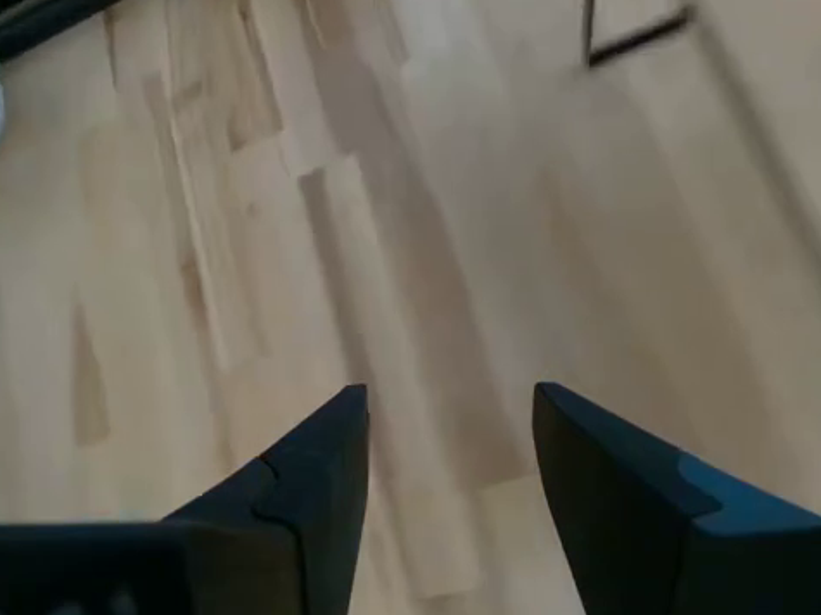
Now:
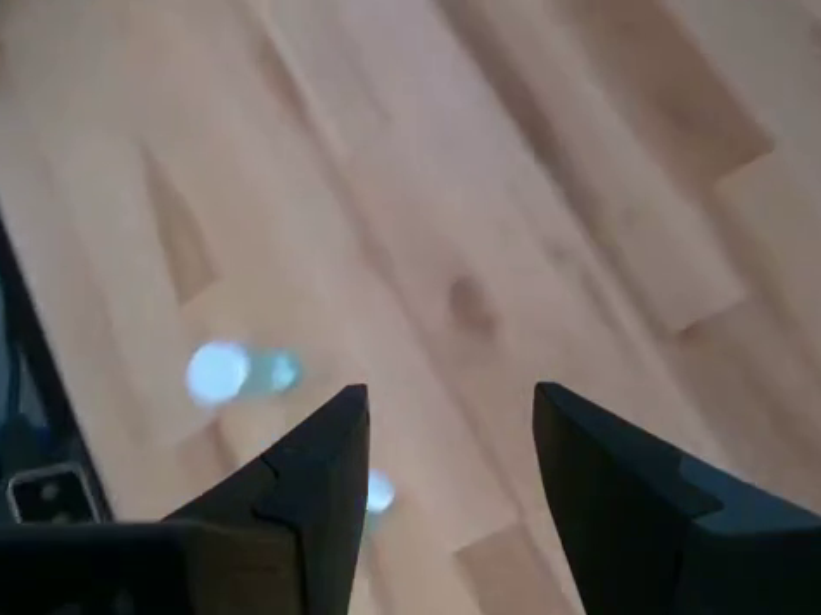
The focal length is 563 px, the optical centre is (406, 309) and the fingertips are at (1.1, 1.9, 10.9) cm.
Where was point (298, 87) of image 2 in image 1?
[203, 294]
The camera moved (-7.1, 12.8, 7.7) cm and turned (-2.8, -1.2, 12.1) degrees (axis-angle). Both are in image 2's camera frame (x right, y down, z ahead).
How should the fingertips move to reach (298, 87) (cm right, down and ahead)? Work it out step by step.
Match in image 1: (203, 294)
Lens distortion: small
Without the rotation = (203, 294) rotated by (2.8, 1.2, -12.1) degrees = (214, 308)
Shift in y = 308 − 87 = 221 px
Pixels from centre = 308 − 309 = -1 px
Depth = (focal length × move down − pixels from centre × move ahead) / shift = (563 × 12.8 − (-1) × 7.7) / 221 = (7206.4 − (-7.7)) / 221 = 7214.1 / 221 = 32.6 cm
Right of the camera = (x − centre x) × depth / focal length = (298 − 406) × 32.6 / 563 = -6.3 cm
Down from the camera = (y − centre y) × depth / focal length = (87 − 309) × 32.6 / 563 = -12.9 cm
Offset = (right, down, depth) − fingertips = (-6.3, -12.9, 32.6) − (1.1, 1.9, 10.9) = (-7.4, -14.8, 21.7) cm
Would the fingertips close on that exact spot? no
